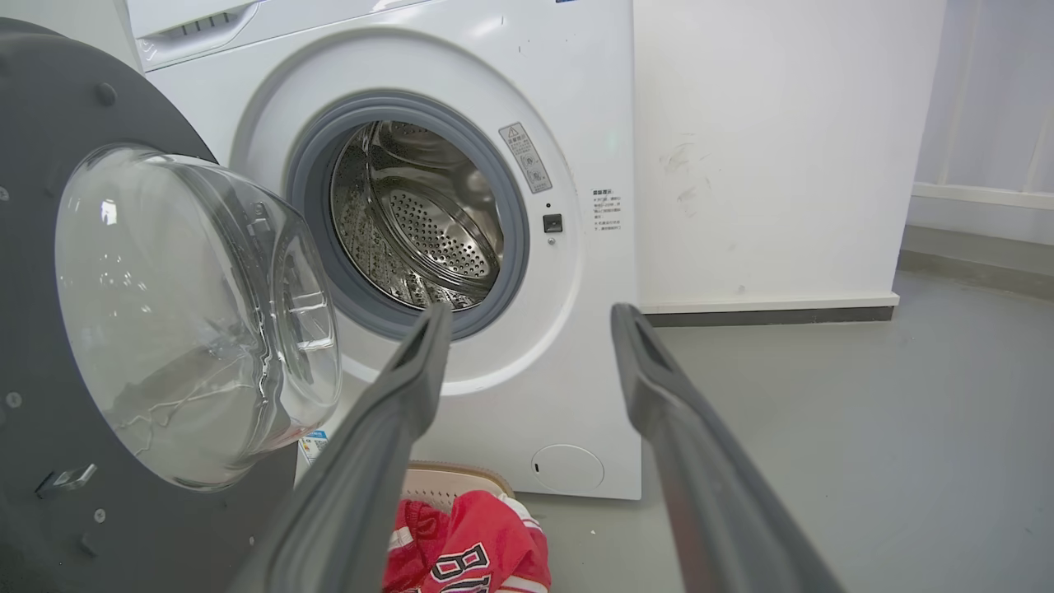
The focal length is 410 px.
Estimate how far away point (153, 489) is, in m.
0.255
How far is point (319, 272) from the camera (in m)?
0.447
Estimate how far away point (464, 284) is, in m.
0.936
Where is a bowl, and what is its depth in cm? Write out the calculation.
Position in the image: (189, 313)
Edges: (130, 143), (258, 459)
Span in the image = √((258 − 130)² + (459 − 143)²) = 341 px
Physical span ≈ 26.4 cm
Distance from the camera = focal length × physical span / span in the image = 410 × 26.4 / 341 = 31.7 cm
